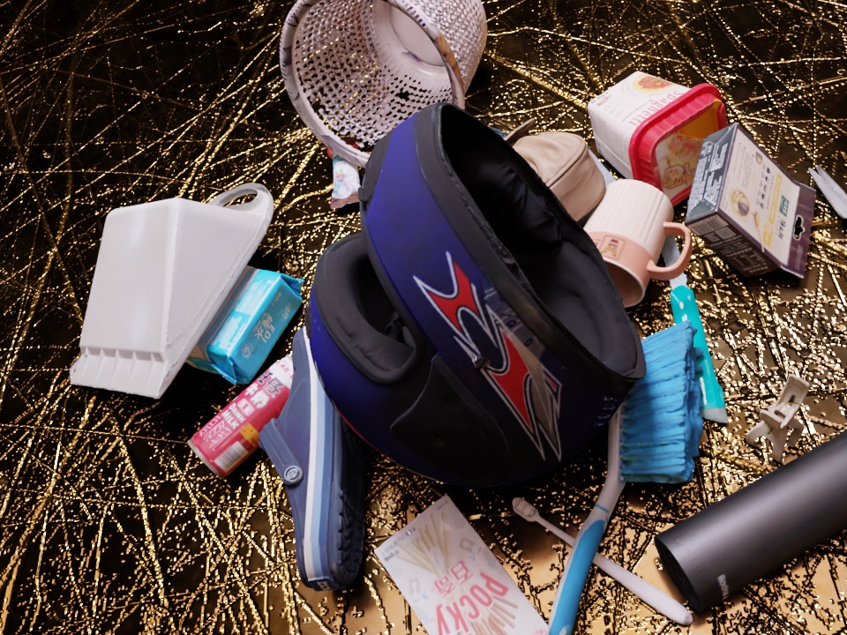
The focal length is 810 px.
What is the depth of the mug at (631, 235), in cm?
81.3
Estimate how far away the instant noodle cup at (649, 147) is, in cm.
87.4
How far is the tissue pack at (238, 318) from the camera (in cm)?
88.7
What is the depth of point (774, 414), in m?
0.67
